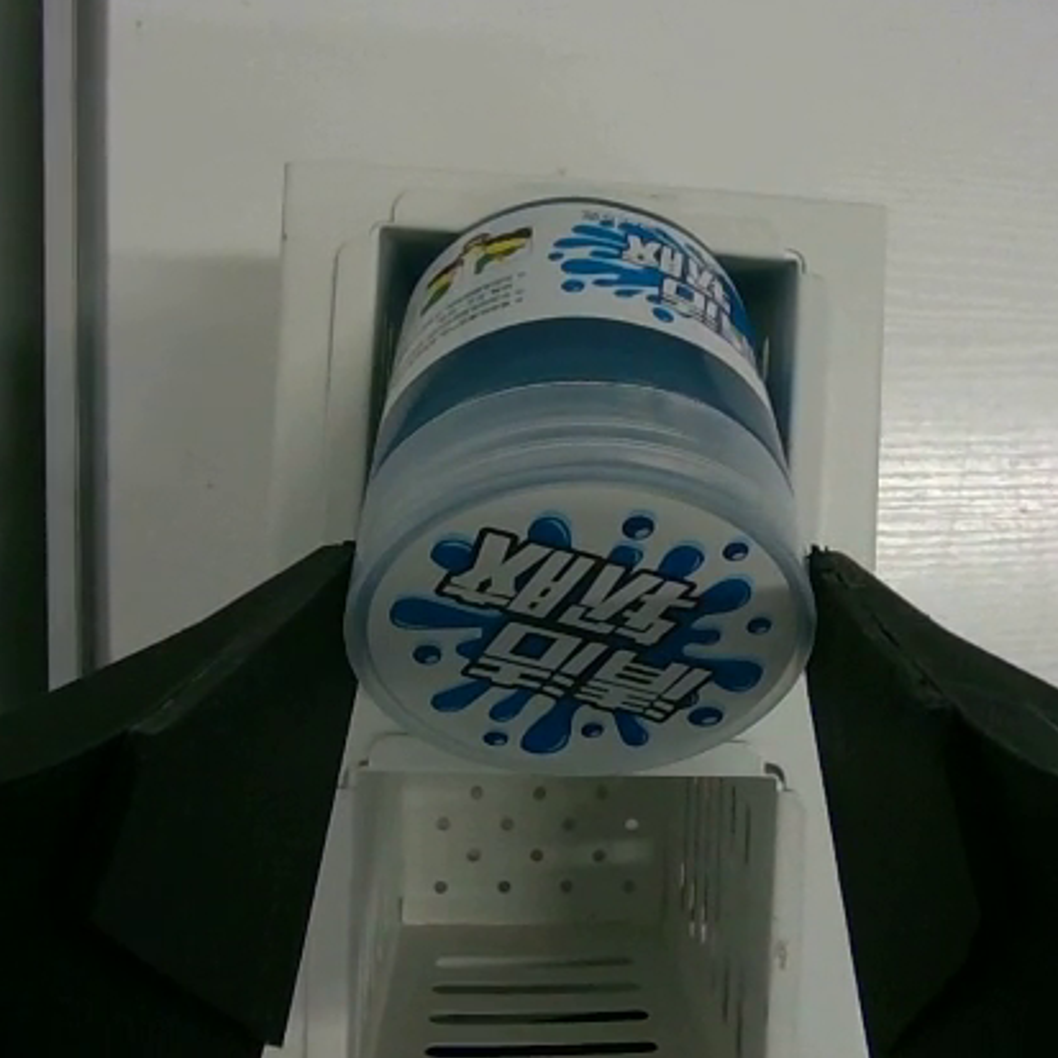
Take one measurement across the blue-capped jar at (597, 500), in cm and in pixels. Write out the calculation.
True size ≈ 8.6 cm
Edge pixels: (559, 771), (639, 211)
Size in the image = √((639 - 559)² + (771 - 211)²) = 566 px
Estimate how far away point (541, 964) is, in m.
0.25
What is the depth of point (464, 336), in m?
0.14
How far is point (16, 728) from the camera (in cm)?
8.2
